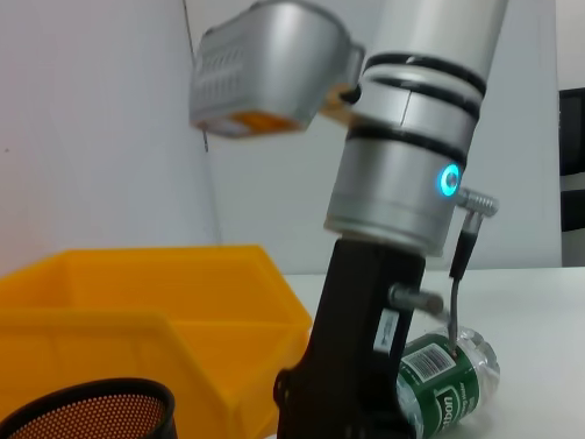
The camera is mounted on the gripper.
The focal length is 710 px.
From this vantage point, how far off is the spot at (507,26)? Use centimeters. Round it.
73cm
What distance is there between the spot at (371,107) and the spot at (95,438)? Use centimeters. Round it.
21cm
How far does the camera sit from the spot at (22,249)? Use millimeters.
562mm
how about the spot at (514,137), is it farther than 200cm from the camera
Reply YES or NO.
NO
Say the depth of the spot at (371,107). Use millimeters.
304mm
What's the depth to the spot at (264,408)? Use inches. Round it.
18in
